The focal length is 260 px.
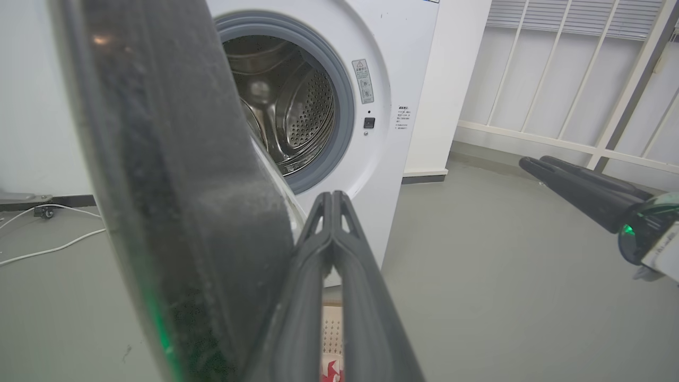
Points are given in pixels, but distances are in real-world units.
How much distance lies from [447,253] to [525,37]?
146.8cm

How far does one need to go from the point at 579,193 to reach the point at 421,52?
37.0 centimetres

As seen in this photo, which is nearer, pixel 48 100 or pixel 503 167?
pixel 48 100

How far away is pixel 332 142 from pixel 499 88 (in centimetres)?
167.1

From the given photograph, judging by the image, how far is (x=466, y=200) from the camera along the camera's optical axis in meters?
1.278

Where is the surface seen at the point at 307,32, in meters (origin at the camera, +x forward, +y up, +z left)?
(0.425, 0.249, 0.048)

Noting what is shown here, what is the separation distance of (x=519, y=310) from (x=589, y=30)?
1.585 metres

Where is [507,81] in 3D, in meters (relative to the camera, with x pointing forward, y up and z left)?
(1.665, 0.666, -1.110)

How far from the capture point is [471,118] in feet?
6.142

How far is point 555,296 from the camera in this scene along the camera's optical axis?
30.70 inches

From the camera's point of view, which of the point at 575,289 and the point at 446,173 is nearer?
the point at 575,289

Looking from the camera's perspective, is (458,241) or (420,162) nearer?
(458,241)

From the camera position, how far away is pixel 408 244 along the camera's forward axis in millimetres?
959

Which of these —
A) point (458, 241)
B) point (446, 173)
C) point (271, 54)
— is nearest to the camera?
point (271, 54)

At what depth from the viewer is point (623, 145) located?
150.8cm

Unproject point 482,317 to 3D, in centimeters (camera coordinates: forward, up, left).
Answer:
(70.1, -36.7, -39.8)

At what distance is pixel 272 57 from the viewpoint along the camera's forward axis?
76.7cm

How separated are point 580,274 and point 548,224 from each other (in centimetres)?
32.1

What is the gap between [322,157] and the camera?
0.563 m

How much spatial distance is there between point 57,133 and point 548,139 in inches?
98.17

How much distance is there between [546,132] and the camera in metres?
1.680

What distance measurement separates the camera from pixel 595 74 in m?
1.423

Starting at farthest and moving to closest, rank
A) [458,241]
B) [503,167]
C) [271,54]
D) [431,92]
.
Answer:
1. [503,167]
2. [431,92]
3. [458,241]
4. [271,54]
